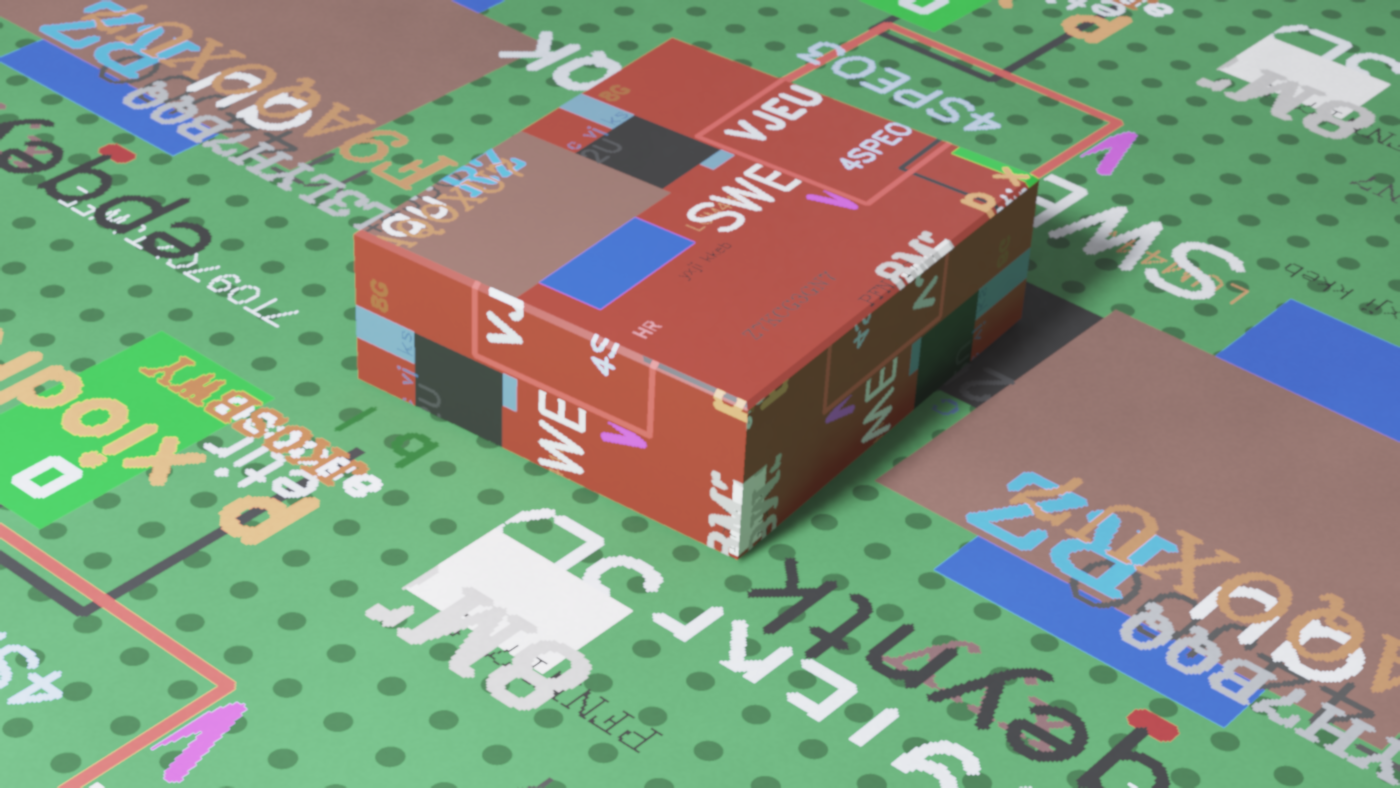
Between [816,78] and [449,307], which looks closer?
[449,307]

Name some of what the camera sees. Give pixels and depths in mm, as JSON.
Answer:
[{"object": "box", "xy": [694, 289], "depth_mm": 419}]

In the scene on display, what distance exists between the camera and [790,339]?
409 mm

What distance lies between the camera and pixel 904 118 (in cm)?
52.1

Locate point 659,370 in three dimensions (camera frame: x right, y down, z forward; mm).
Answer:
(-6, -3, 402)

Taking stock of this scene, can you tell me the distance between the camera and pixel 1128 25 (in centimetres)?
55.5

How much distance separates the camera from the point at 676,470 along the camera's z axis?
410mm

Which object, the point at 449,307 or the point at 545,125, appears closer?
the point at 449,307

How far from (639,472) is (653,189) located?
5.1 centimetres

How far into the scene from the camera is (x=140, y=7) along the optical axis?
0.543 m

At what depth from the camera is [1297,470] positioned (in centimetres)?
43.7

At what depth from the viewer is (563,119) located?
0.458m

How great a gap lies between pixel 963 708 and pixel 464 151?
16.5 cm

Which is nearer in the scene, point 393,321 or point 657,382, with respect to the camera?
point 657,382

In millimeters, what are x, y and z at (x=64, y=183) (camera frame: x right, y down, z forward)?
(-110, -37, 489)

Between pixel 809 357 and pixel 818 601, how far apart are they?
35mm

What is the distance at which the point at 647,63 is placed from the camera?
47.5 centimetres

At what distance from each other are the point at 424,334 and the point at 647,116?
0.058m
